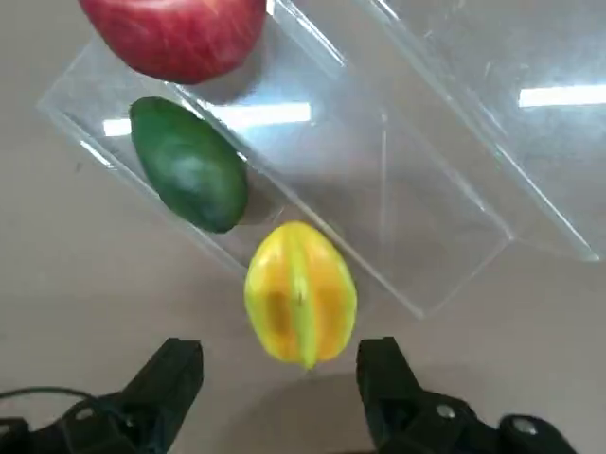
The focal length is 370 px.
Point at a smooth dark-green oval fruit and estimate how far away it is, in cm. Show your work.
Position in the image: (189, 165)
Edges: (130, 106), (241, 217)
Size in pixels = sqrt((241 - 130)^2 + (217 - 106)^2) = 157 px
Real size: about 9.7 cm
Distance = focal length * real size / size in pixels = 370 * 9.7 / 157 = 22.9 cm
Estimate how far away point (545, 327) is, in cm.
34.5
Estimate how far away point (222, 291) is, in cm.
32.0
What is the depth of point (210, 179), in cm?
21.8
